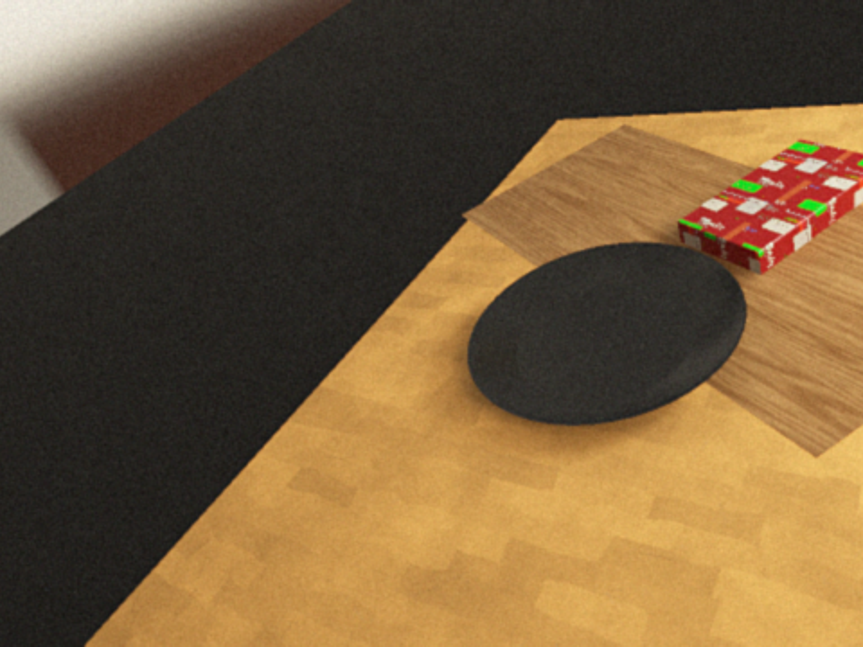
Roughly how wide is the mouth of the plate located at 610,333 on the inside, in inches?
10

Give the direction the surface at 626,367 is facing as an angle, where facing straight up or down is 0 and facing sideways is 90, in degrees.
0

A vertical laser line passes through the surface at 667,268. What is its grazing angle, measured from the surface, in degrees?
68

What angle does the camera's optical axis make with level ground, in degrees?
34

